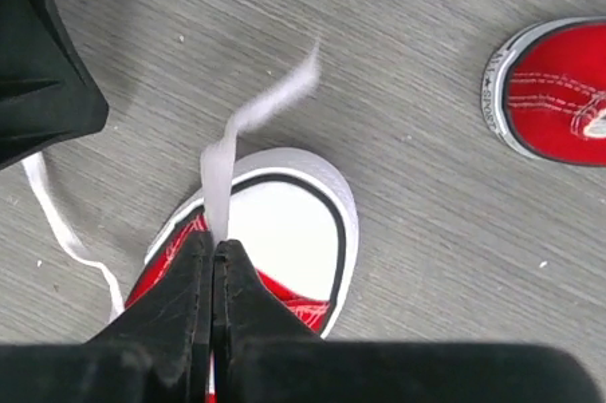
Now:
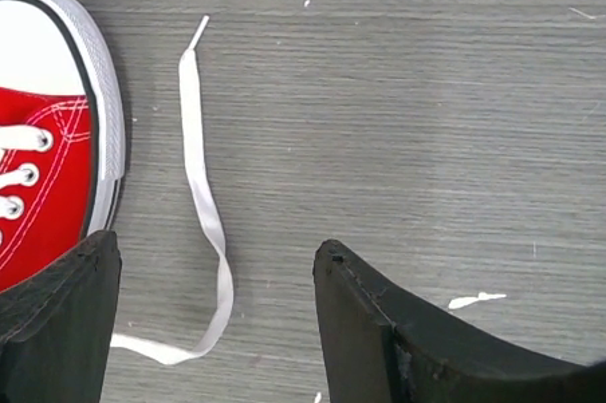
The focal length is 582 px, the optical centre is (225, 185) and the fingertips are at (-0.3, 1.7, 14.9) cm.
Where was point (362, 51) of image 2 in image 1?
[567, 329]
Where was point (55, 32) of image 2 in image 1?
[333, 235]
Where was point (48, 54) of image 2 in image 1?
[319, 254]
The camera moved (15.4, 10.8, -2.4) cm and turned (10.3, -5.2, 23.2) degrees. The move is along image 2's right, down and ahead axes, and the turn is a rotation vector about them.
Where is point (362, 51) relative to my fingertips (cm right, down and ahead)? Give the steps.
In image 1: (567, 329)
Lens distortion: small
With the camera's turn undone = (567, 329) rotated by (-10.3, 5.2, -23.2) degrees = (713, 278)
Disparity in x = 713 − 362 = 351 px
Pixels from centre = 713 − 225 = 488 px
Depth = (focal length × move right − pixels from centre × move ahead) / disparity = (582 × 15.4 − 488 × (-2.4)) / 351 = (8962.8 − (-1171.2)) / 351 = 10134 / 351 = 28.9 cm
Right of the camera = (x − centre x) × depth / focal length = (362 − 225) × 28.9 / 582 = 6.8 cm
Down from the camera = (y − centre y) × depth / focal length = (51 − 185) × 28.9 / 582 = -6.7 cm
From the fingertips = (right, down, depth) − fingertips = (6.8, -6.7, 28.9) − (-0.3, 1.7, 14.9) = (7.1, -8.4, 14.0) cm
Is that point where the fingertips would close? no
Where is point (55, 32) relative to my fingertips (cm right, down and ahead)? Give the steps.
In image 1: (333, 235)
Lens distortion: small
With the camera's turn undone = (333, 235) rotated by (-10.3, 5.2, -23.2) degrees = (424, 282)
Disparity in x = 424 − 55 = 369 px
Pixels from centre = 424 − 225 = 199 px
Depth = (focal length × move right − pixels from centre × move ahead) / disparity = (582 × 15.4 − 199 × (-2.4)) / 369 = (8962.8 − (-477.6)) / 369 = 9440.4 / 369 = 25.6 cm
Right of the camera = (x − centre x) × depth / focal length = (55 − 225) × 25.6 / 582 = -7.5 cm
Down from the camera = (y − centre y) × depth / focal length = (32 − 185) × 25.6 / 582 = -6.7 cm
From the fingertips = (right, down, depth) − fingertips = (-7.5, -6.7, 25.6) − (-0.3, 1.7, 14.9) = (-7.2, -8.4, 10.7) cm
Is that point where the fingertips would close? no
